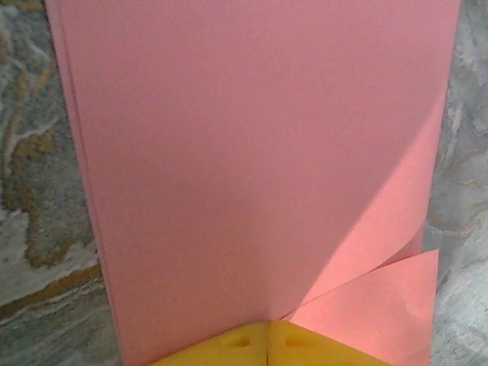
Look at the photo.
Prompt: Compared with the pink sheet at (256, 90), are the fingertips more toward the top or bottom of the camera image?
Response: bottom

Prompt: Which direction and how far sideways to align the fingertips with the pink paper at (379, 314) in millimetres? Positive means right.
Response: +38

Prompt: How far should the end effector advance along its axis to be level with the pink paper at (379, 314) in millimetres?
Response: 32

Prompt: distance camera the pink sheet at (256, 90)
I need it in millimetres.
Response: 70

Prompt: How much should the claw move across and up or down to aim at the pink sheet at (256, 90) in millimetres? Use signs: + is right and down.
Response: (-2, -58)

